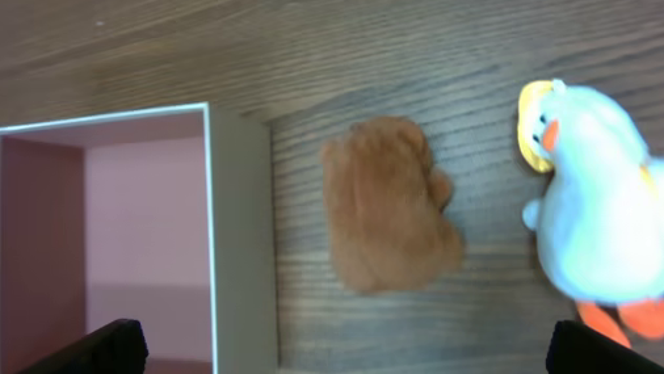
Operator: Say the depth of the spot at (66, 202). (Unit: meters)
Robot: 0.373 m.
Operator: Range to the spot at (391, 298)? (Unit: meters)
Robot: 0.313 m.
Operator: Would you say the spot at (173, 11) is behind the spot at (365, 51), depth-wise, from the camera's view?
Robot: Yes.
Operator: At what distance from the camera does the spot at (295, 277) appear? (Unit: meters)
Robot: 0.334 m.
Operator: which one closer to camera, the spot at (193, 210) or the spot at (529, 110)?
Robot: The spot at (529, 110).
